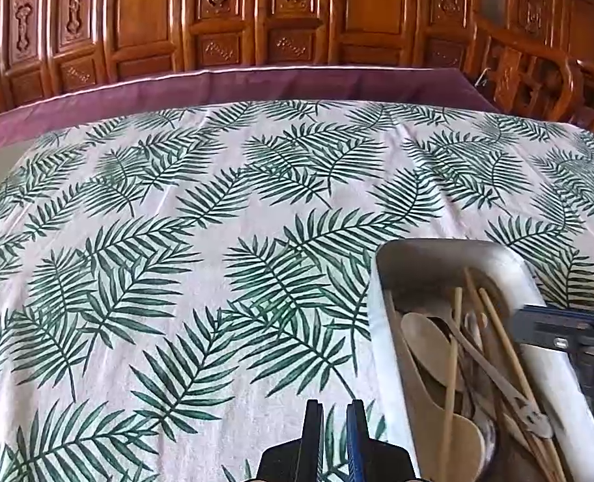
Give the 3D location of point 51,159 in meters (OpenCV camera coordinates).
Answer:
(-0.371, -0.138, 0.518)

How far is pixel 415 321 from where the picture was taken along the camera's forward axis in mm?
266

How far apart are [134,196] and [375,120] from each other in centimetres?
34.9

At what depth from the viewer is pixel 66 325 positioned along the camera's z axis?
0.294 meters

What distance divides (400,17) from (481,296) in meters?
1.096

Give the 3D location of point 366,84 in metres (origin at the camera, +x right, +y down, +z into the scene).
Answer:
(0.173, -0.424, 1.003)

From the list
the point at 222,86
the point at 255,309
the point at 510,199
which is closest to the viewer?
the point at 255,309

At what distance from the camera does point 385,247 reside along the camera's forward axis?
0.912 feet

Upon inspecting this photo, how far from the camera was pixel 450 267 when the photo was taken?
11.79 inches

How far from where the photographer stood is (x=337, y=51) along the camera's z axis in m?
1.144

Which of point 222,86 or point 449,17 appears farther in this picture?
point 449,17

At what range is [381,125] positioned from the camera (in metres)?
0.557

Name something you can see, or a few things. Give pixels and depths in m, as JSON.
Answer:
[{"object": "metal tray", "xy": [583, 449], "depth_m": 0.172}, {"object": "palm-leaf tablecloth", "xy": [127, 287], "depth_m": 0.323}]

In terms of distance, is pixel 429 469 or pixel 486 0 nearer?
pixel 429 469

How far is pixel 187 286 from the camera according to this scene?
32.4cm

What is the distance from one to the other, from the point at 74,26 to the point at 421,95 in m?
1.103

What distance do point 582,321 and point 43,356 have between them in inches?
14.53

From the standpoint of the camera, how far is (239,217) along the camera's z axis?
391 millimetres
